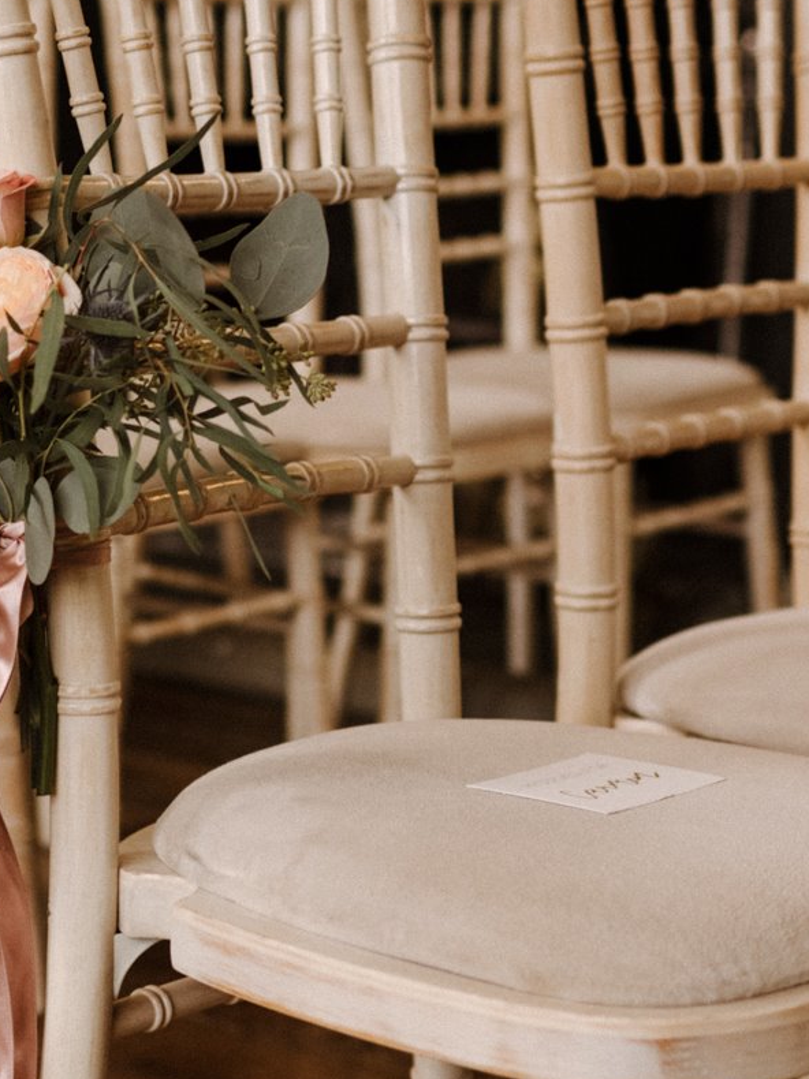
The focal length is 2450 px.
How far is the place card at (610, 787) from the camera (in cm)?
118.0
